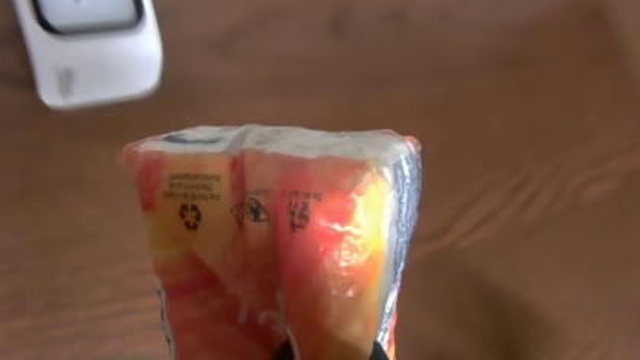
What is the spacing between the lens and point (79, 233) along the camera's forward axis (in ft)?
1.179

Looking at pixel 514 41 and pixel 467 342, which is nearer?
pixel 467 342

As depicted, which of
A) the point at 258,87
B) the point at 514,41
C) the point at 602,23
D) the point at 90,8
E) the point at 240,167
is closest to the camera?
the point at 240,167

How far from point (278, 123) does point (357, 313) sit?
15.49 inches

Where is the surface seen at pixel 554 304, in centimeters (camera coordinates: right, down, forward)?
(26.6, 14.1, 55.3)

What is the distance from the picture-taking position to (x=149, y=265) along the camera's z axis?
37.4cm

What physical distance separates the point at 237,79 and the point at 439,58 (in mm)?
262

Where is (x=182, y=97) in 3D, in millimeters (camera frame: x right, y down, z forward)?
(-119, -71, 429)

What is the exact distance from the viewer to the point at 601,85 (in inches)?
29.10

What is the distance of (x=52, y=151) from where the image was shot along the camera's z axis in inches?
14.51

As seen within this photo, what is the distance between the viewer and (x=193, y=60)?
1.463ft

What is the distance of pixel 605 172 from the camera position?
0.676m

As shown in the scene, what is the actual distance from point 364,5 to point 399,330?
35.6 centimetres

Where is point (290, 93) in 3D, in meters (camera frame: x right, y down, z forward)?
(-0.029, -0.083, 0.481)

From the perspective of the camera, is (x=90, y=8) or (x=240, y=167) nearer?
(x=240, y=167)

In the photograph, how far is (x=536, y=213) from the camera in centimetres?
58.5

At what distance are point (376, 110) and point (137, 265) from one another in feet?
0.940

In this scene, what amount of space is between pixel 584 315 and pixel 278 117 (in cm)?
42.5

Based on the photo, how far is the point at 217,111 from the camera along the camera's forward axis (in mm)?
441

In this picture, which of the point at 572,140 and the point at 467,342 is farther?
the point at 572,140

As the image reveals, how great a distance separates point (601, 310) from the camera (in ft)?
1.918

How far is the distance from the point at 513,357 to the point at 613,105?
0.447m

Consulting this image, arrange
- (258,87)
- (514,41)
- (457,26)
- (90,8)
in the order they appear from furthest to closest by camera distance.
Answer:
(514,41), (457,26), (258,87), (90,8)
